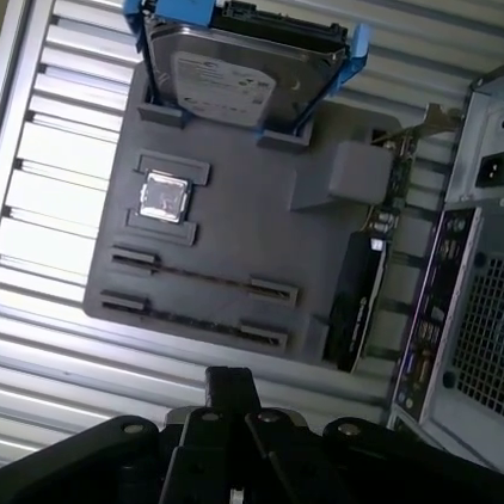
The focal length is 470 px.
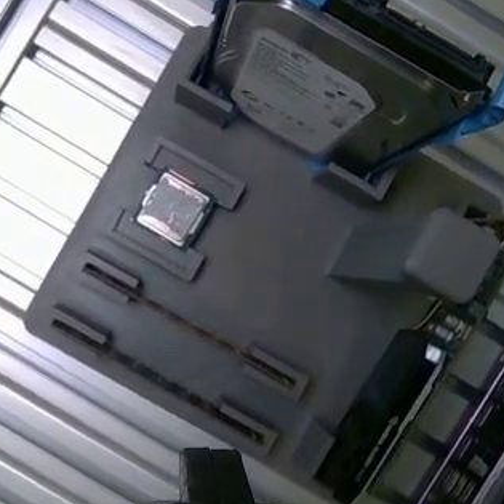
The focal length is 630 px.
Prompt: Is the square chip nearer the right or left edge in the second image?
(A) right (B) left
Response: B

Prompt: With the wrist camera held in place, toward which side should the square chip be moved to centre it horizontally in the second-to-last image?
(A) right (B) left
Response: A

